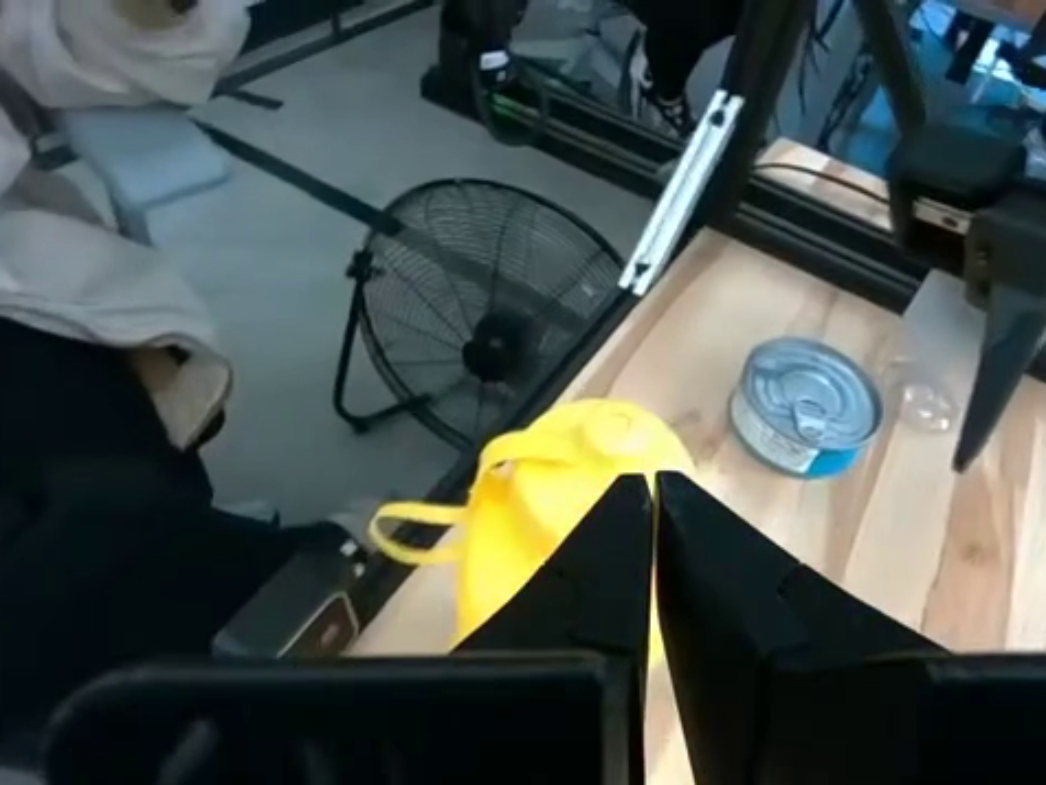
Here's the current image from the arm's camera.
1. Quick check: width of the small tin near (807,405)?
Approximately 79 mm.
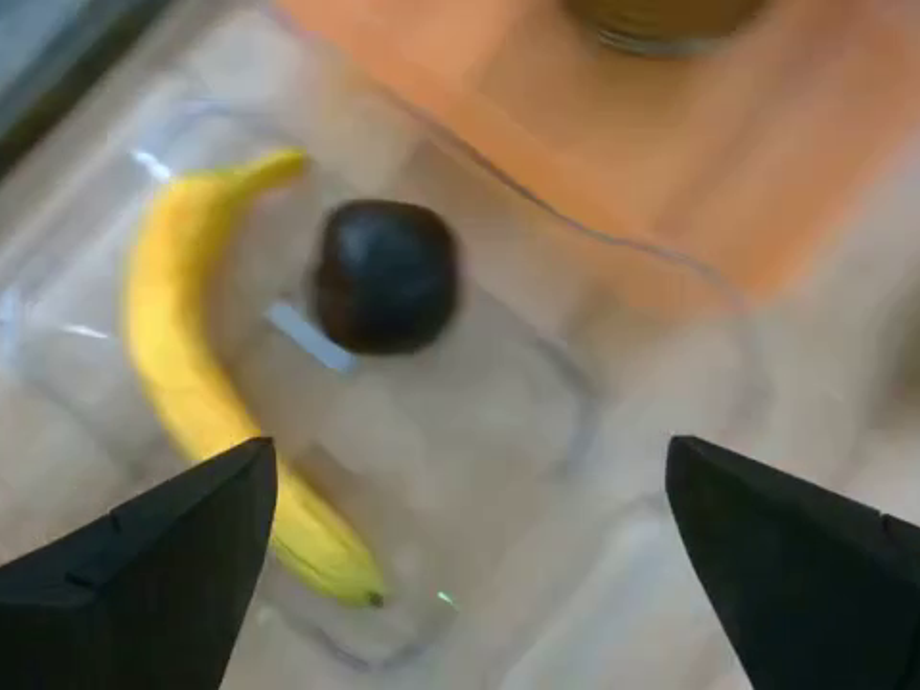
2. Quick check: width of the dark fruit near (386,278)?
Approximately 50 mm.
